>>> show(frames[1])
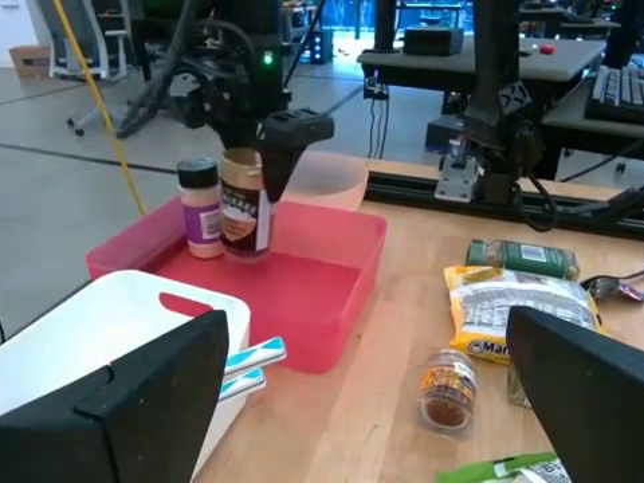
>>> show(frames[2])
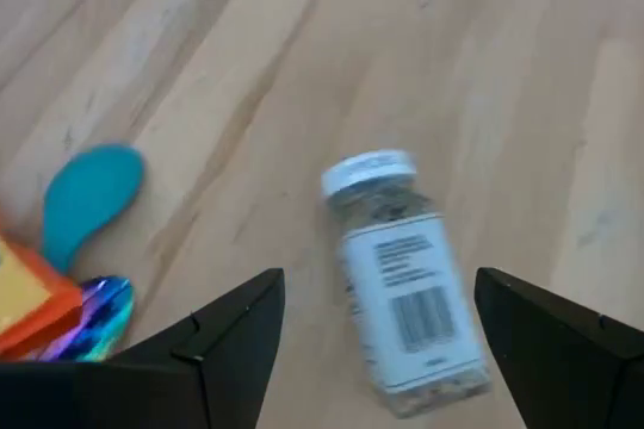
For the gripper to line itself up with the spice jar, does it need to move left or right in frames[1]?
right
